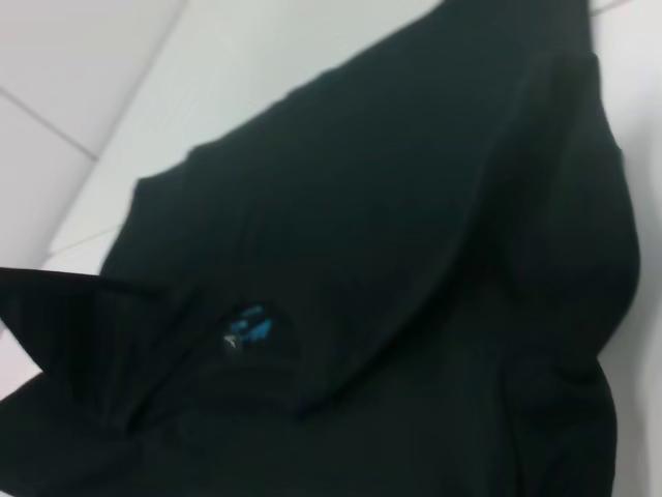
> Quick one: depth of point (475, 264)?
29.9 centimeters
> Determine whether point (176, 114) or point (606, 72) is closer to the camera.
Point (606, 72)
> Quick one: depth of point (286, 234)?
42.9 centimeters
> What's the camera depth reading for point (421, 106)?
41.7 centimeters
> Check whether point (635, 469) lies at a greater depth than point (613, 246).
No
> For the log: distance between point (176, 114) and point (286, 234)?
44.2 centimeters
